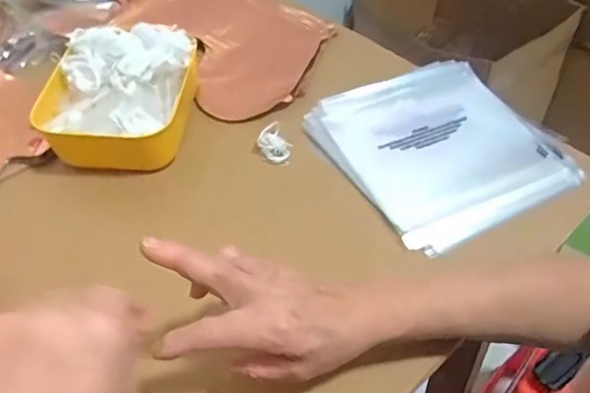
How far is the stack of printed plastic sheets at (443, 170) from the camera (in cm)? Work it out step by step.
Edges: (304, 118), (583, 179)
True span ≈ 31.4 cm
Span in pixels = √((583 - 304)² + (179 - 118)²) = 286 px
Focal length ≈ 520 px
Depth = focal length × true span / span in pixels = 520 × 31.4 / 286 = 57.1 cm
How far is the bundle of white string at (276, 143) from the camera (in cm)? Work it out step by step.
Edges: (264, 128), (285, 164)
True span ≈ 4.7 cm
Span in pixels = √((285 - 264)² + (164 - 128)²) = 42 px
Depth = focal length × true span / span in pixels = 520 × 4.7 / 42 = 58.2 cm
